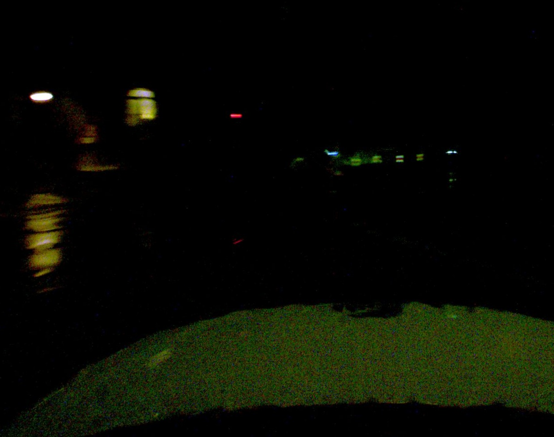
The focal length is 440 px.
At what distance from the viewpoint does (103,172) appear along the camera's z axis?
23.8 metres

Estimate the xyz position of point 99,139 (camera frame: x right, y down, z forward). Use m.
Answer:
(-8.75, -4.23, 24.00)

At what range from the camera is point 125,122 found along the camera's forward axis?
24.6 metres

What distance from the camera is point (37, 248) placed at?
728 cm

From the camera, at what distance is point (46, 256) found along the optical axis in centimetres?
690

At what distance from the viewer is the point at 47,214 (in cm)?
1088

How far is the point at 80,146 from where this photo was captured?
24432mm

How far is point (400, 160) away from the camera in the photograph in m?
22.5

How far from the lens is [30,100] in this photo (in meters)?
26.1

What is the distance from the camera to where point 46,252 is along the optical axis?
6.93m
